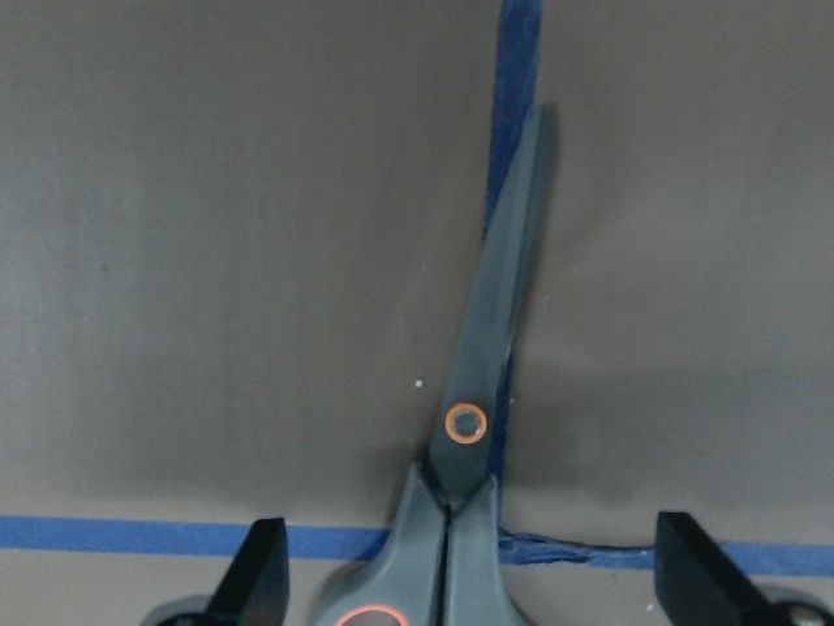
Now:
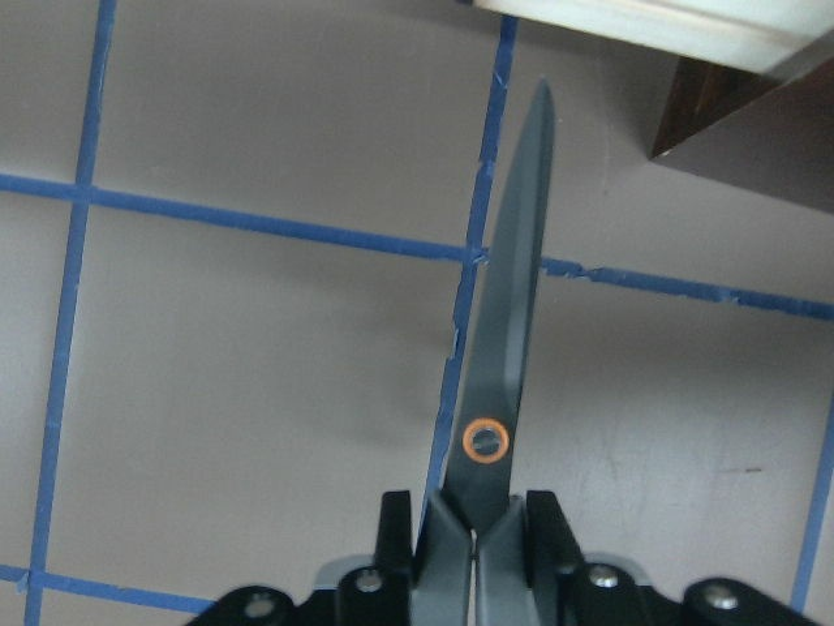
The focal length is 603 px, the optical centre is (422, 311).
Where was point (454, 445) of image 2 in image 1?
moved
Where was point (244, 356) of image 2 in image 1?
out of view
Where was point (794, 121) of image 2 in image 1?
out of view
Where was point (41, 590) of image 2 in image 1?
out of view
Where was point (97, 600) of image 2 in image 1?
out of view
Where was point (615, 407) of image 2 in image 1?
out of view
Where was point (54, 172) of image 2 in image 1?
out of view
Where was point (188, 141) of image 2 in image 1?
out of view
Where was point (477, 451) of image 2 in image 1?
moved
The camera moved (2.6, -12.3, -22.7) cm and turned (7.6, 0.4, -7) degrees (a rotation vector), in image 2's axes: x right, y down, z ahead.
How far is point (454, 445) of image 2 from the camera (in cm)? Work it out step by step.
In image 1: it moved, so can't triangulate
Depth ~ 14.9 cm
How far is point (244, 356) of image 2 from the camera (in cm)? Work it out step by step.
In image 1: out of view, so can't triangulate
Depth ~ 37.6 cm
